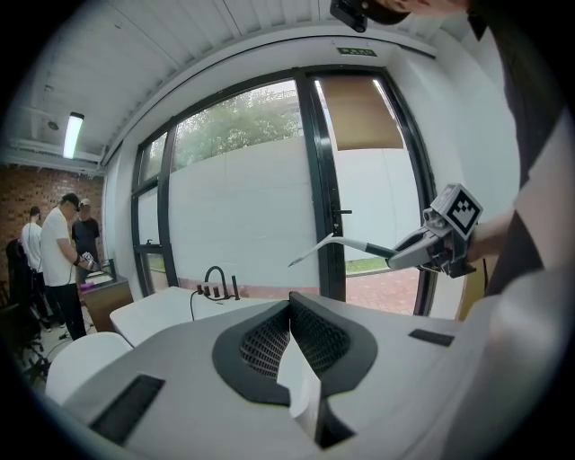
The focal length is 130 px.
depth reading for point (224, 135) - 44 inches
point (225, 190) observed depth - 44 inches
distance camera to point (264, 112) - 41 inches
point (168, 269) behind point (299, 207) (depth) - 8 inches
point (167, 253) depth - 48 inches
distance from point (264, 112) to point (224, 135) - 18 inches
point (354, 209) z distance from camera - 37 inches
